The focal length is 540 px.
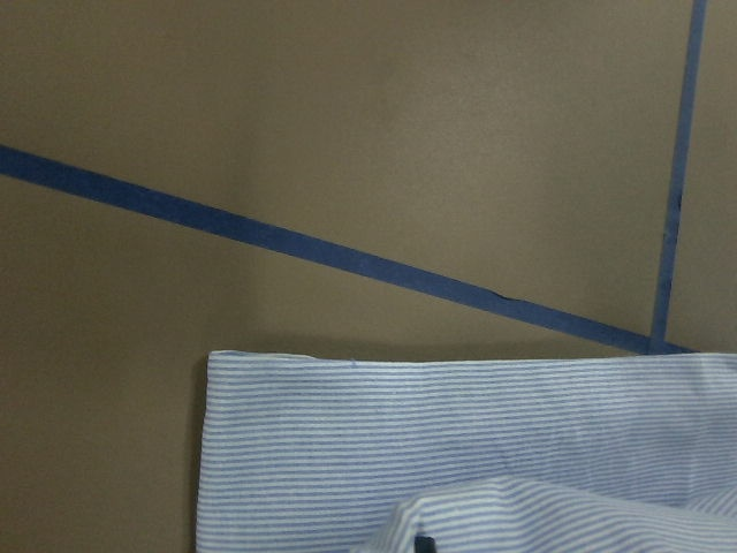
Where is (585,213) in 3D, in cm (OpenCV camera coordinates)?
(10.7, -3.3, 26.5)

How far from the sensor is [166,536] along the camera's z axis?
0.192m

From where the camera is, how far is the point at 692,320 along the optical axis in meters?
0.285

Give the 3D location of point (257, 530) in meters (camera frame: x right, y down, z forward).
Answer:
(-0.040, 0.091, 0.194)

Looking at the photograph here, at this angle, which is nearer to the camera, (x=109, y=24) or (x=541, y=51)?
(x=109, y=24)

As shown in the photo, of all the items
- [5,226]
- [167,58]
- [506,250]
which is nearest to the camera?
[5,226]

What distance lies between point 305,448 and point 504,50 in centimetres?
20.2

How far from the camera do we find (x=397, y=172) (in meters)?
0.232

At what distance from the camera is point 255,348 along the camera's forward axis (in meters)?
0.207

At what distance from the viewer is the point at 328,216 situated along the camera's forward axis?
220mm

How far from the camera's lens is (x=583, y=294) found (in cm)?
26.2

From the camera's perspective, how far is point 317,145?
22.1 cm

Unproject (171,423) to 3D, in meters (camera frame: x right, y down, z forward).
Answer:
(-0.072, 0.052, 0.195)

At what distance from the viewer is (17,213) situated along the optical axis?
0.183 meters

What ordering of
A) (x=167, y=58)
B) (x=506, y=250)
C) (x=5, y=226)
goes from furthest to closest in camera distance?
(x=506, y=250)
(x=167, y=58)
(x=5, y=226)

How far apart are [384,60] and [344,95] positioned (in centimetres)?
2.5

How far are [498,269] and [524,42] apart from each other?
0.369ft

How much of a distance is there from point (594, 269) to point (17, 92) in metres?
0.254

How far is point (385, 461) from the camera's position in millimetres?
210

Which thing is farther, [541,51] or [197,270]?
[541,51]

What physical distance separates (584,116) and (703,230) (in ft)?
0.313

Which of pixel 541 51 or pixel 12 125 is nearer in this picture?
pixel 12 125

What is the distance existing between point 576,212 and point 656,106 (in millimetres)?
83
